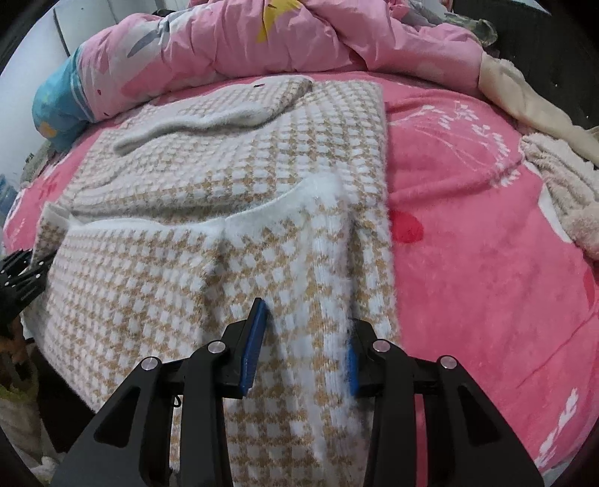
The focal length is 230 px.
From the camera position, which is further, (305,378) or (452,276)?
(452,276)

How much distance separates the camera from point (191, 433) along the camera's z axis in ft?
0.127

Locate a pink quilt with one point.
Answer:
(300, 41)

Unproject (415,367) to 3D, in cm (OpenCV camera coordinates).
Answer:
(4.3, 4.3, 6.7)

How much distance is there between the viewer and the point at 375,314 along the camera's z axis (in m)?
0.108

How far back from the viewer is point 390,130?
0.195 metres

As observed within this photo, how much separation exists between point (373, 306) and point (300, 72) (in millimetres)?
419

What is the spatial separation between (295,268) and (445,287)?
0.318ft

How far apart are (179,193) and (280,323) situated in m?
0.105

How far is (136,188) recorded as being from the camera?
0.481 feet

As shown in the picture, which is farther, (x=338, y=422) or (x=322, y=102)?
(x=322, y=102)

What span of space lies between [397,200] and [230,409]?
6.93 inches

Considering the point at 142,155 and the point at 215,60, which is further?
the point at 215,60

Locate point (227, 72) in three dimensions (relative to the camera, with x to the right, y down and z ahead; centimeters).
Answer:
(-14.0, -35.3, 34.9)

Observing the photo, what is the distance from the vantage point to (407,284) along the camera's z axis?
13.0cm

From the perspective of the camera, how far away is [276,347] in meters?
0.109

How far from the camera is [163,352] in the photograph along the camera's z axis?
11.3 cm

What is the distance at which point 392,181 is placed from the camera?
6.79 inches
